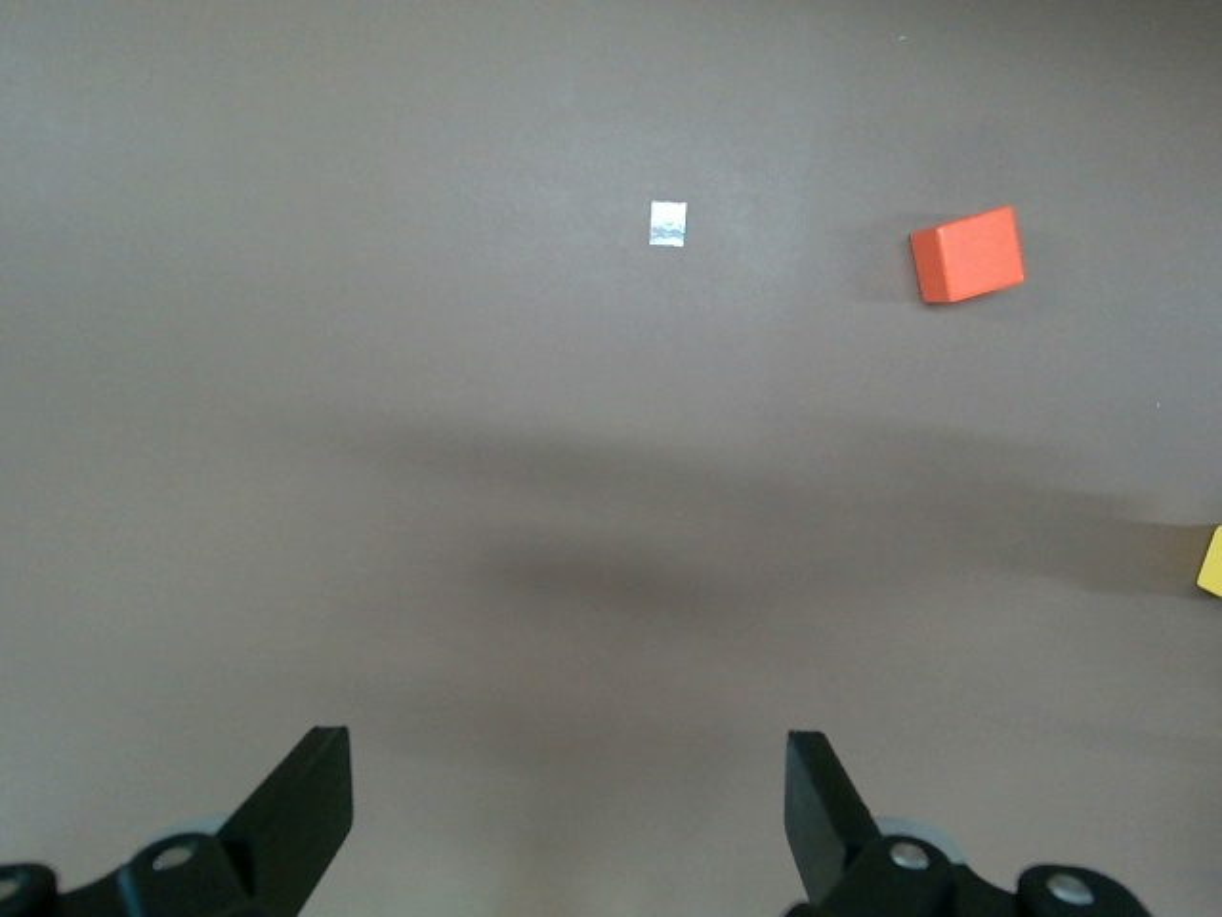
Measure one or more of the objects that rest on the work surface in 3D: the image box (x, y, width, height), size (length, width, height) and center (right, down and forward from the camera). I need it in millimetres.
- orange block: [909, 206, 116, 98]; [56, 49, 50]; [231, -133, 487] mm

